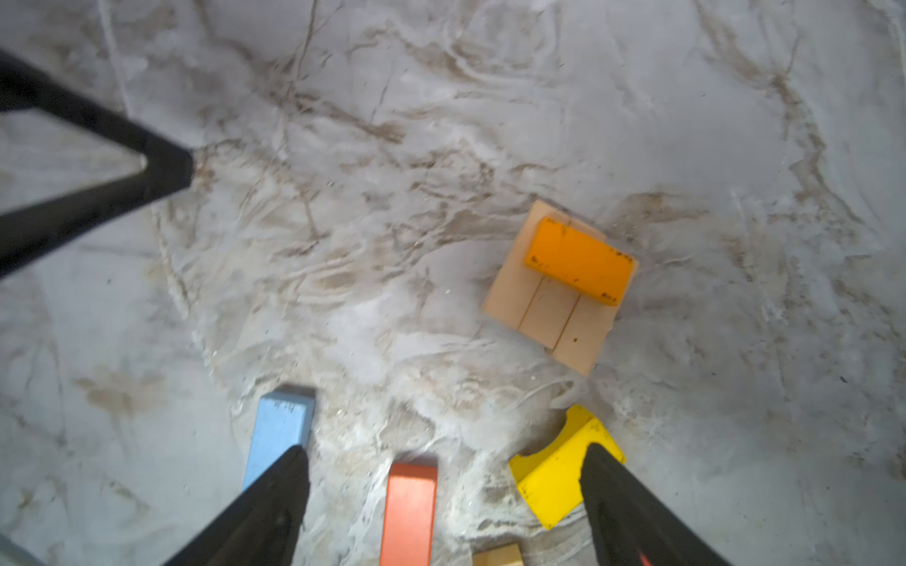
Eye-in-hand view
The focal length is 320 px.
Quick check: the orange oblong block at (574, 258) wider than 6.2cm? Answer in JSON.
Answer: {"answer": false}
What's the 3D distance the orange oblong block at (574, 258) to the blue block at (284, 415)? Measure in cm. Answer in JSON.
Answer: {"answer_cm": 19.2}
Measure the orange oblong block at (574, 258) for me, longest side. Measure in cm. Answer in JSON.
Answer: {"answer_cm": 6.0}
